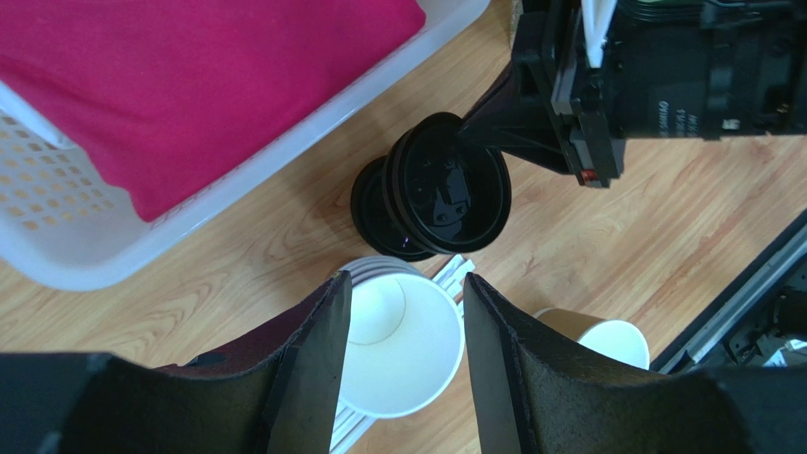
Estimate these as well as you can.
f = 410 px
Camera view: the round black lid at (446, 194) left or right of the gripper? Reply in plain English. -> With the gripper as reference, the round black lid at (446, 194) sits to the right.
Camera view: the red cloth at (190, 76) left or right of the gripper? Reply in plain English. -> With the gripper as reference, the red cloth at (190, 76) sits to the left.
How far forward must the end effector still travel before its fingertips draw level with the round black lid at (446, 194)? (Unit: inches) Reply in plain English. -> The along-axis distance from the fingertips to the round black lid at (446, 194) works out to 4.4 inches.
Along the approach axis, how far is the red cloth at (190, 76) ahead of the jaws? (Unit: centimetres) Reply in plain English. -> Only counting the approach direction, the red cloth at (190, 76) is forward of the fingertip plane by 15.2 centimetres.
